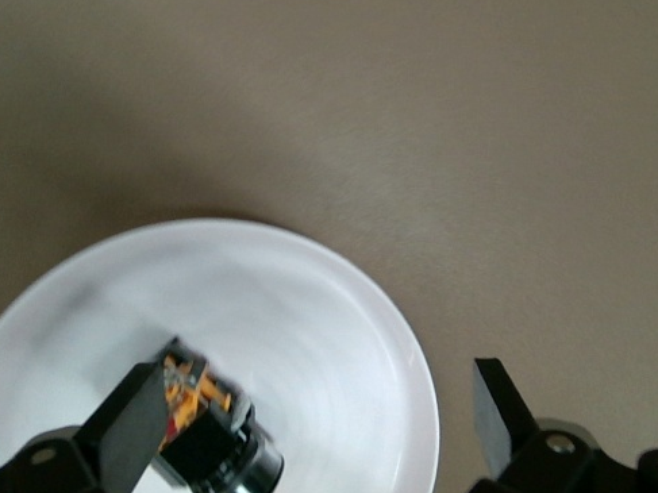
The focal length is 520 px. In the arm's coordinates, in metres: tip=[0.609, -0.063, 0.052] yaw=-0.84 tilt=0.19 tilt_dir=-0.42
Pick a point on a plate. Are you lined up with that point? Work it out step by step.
Plate: at (324, 326)
Where the gripper would land: (303, 320)
Error right in the picture ≈ 0.009 m
Error up in the picture ≈ -0.003 m
Picture right, in the arm's axes = (cos(yaw), sin(yaw)) = (cos(-0.84), sin(-0.84)) = (0.667, -0.745)
Picture up, in the arm's axes = (-sin(yaw), cos(yaw)) = (0.745, 0.667)
Move = error right × picture right + error up × picture up = 0.009 × (0.667, -0.745) + (-0.003) × (0.745, 0.667) = (0.004, -0.009) m
Target = tip + move = (0.609, -0.063) + (0.004, -0.009) = (0.613, -0.072) m
Distance to move = √(0.004² + (-0.009)²) = 0.010 m
Lined up (within 0.02 m)? 0.010 < 0.02, so yes
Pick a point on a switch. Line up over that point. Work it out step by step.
Switch: at (206, 424)
Where the gripper would land: (303, 320)
Error right in the picture ≈ -0.037 m
Error up in the picture ≈ -0.028 m
Picture right, in the arm's axes = (cos(yaw), sin(yaw)) = (cos(-0.84), sin(-0.84)) = (0.667, -0.745)
Picture up, in the arm's axes = (-sin(yaw), cos(yaw)) = (0.745, 0.667)
Move = error right × picture right + error up × picture up = -0.037 × (0.667, -0.745) + (-0.028) × (0.745, 0.667) = (-0.046, 0.009) m
Target = tip + move = (0.609, -0.063) + (-0.046, 0.009) = (0.563, -0.054) m
Distance to move = √((-0.046)² + 0.009²) = 0.047 m
Lined up before the move (within 0.02 m)? 0.047 ≥ 0.02, so no
